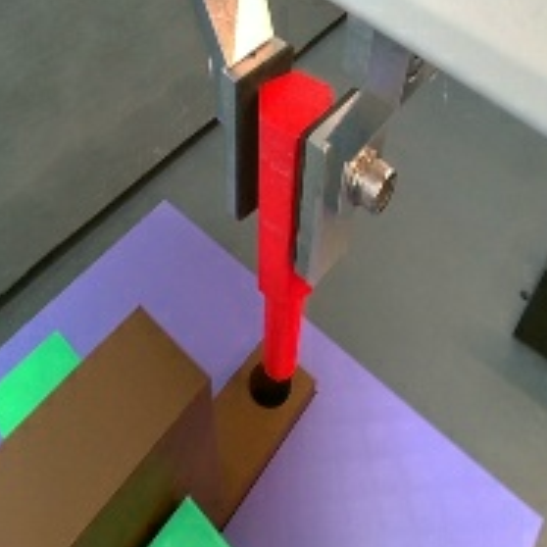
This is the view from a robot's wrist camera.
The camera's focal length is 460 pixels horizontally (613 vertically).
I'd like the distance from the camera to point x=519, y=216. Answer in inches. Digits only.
14.4
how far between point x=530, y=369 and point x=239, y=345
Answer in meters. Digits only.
0.189
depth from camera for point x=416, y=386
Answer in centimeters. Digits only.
28.1
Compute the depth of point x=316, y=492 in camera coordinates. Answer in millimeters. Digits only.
189
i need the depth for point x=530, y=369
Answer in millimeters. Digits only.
290
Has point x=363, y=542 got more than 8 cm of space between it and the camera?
Yep
